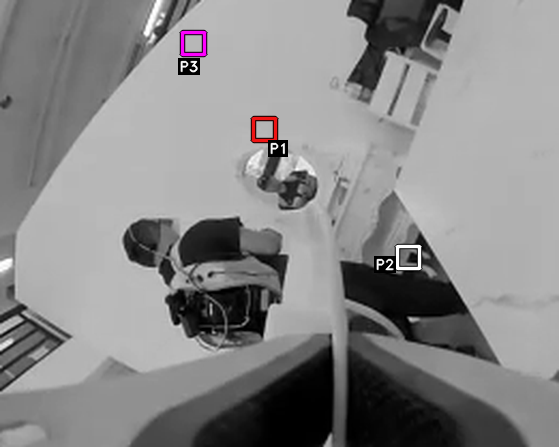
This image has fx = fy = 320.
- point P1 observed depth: 2.22 metres
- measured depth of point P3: 2.19 metres
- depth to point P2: 2.04 metres
